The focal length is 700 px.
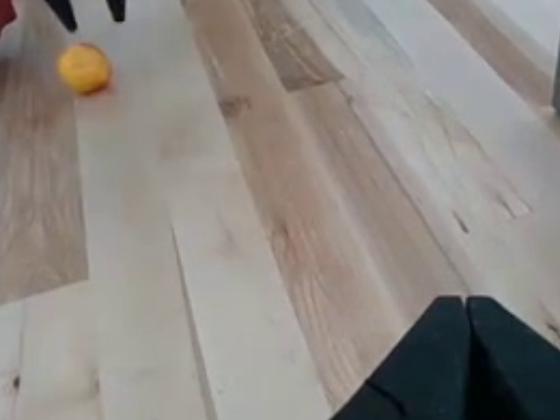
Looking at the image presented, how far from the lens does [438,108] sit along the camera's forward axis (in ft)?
1.394

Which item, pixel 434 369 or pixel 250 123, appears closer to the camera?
pixel 434 369

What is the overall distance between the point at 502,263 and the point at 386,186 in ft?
0.271

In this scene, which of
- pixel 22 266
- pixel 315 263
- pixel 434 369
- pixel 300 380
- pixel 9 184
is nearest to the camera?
pixel 434 369

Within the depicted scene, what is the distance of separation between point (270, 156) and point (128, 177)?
81mm

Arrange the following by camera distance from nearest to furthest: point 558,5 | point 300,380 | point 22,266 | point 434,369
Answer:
1. point 434,369
2. point 300,380
3. point 22,266
4. point 558,5

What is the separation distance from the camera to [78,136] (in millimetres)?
459

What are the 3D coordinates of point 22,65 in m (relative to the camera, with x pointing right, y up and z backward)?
(-0.181, 0.104, -0.537)

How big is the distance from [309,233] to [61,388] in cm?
13.2

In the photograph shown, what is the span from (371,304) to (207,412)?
85mm

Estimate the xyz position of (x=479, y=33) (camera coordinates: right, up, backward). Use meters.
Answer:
(0.143, 0.127, -0.485)

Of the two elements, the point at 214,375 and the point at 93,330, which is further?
the point at 93,330

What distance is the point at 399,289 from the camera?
323 mm

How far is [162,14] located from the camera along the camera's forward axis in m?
0.572

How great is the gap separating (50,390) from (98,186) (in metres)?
0.137

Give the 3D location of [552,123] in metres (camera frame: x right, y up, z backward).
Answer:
(0.162, 0.051, -0.396)

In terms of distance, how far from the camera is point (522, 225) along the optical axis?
0.340m

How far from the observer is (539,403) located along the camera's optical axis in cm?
6.6

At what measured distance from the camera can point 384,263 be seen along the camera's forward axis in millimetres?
336

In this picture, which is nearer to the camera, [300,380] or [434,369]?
[434,369]

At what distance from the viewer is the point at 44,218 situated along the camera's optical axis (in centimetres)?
40.3

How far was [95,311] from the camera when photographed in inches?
13.62

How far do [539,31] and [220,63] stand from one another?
227 mm
